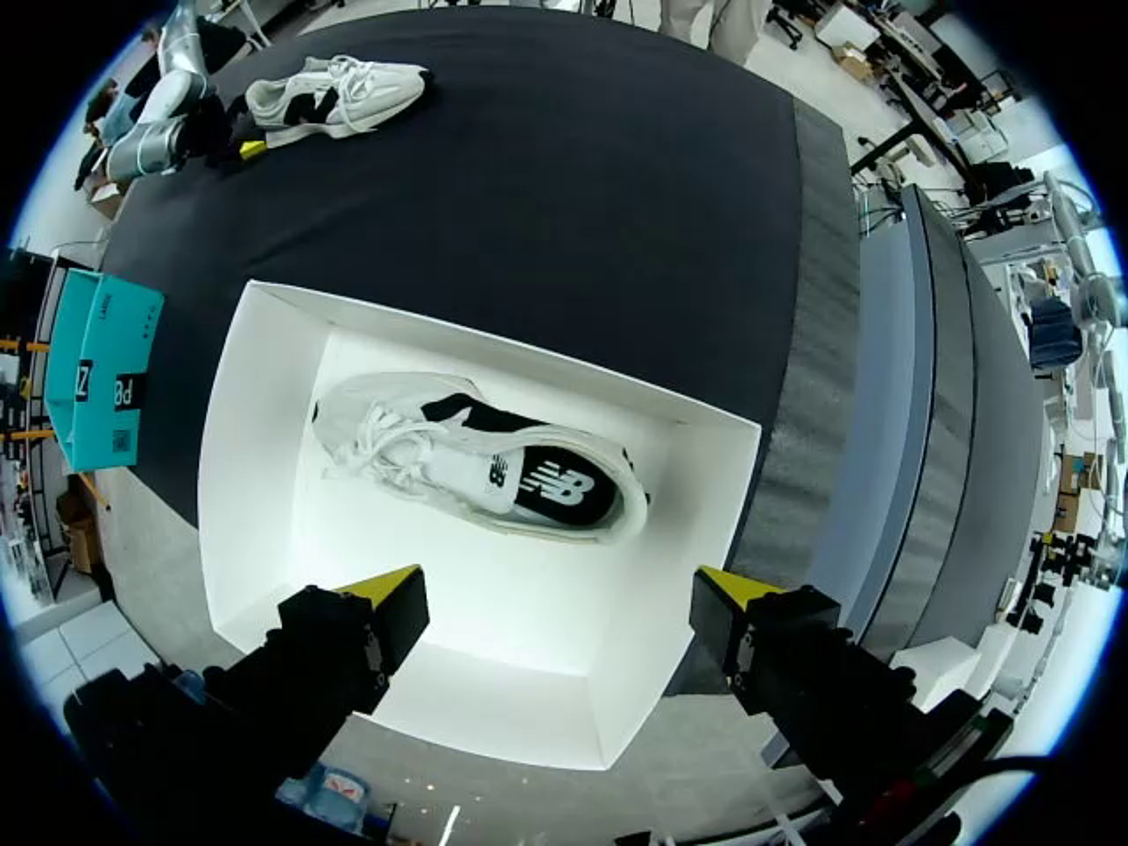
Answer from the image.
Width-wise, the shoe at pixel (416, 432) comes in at 8 centimeters.
